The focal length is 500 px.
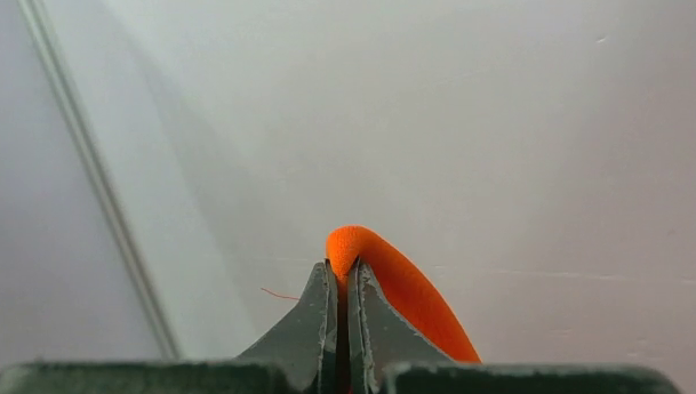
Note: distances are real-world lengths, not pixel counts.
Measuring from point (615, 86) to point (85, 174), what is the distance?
866 millimetres

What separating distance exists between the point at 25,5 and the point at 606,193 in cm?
87.6

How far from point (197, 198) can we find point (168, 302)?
1.029 feet

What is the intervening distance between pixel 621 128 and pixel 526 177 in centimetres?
7.3

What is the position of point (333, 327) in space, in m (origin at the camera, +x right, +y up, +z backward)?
(-0.003, -0.025, -0.095)

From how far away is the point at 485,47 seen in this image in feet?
1.141

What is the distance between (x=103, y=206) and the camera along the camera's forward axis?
0.904m

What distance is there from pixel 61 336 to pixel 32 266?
130 mm

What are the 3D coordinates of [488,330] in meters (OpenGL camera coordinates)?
(0.124, -0.118, -0.430)

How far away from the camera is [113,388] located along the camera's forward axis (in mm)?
33

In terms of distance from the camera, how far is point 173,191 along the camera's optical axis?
0.741m

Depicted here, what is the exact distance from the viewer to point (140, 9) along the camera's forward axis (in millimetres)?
628

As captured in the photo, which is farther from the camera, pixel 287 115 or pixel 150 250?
pixel 150 250

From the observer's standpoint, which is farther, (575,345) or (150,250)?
(150,250)

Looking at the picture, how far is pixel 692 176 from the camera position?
29.1 centimetres

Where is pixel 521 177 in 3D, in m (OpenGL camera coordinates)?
(0.128, 0.014, -0.364)

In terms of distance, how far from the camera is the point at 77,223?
2.868 feet

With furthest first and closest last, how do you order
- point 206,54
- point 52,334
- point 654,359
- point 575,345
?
point 52,334 > point 206,54 > point 575,345 > point 654,359

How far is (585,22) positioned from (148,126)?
0.609m

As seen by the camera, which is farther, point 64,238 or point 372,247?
point 64,238

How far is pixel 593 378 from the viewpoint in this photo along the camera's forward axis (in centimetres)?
3.3

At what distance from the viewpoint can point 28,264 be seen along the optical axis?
819 millimetres

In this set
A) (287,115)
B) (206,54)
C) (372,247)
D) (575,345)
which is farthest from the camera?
(206,54)
